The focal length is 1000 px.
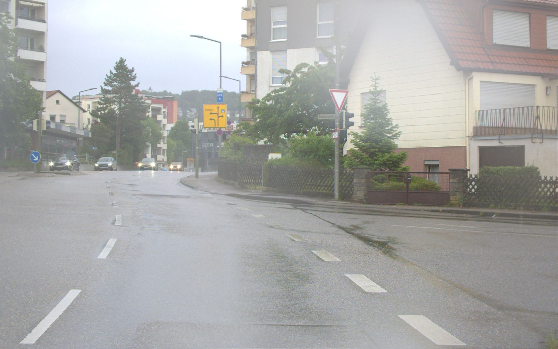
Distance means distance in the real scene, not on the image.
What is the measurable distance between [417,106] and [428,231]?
52.9 feet

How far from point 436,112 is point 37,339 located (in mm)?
27552

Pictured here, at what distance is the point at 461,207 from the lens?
28.1 meters

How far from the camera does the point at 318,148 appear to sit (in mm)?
36367

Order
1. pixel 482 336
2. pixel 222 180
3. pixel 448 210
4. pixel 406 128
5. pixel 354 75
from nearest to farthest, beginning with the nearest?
1. pixel 482 336
2. pixel 448 210
3. pixel 406 128
4. pixel 354 75
5. pixel 222 180

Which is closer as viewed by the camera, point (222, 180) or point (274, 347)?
point (274, 347)

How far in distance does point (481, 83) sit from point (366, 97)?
657 centimetres

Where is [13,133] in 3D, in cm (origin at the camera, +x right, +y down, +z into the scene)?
(-1974, -275, 7445)

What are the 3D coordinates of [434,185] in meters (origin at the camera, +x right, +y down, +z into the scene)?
(5.02, 0.47, 31.83)

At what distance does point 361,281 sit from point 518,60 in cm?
2312

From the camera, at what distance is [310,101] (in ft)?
138

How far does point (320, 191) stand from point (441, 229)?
1299 cm

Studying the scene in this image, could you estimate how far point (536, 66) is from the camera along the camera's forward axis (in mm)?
33720

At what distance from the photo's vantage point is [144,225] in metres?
19.5

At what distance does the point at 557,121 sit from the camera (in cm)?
3406

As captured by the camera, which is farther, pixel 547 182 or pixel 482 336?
pixel 547 182

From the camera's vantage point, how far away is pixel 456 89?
33.4 metres

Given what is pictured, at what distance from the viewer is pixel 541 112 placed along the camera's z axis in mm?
33756

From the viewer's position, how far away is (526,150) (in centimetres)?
3077

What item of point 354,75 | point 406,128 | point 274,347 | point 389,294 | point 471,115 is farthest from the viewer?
point 354,75

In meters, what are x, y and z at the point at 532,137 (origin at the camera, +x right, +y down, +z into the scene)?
(7.78, -1.01, 30.27)

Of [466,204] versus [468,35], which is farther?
[468,35]

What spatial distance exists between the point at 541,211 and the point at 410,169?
19.4ft
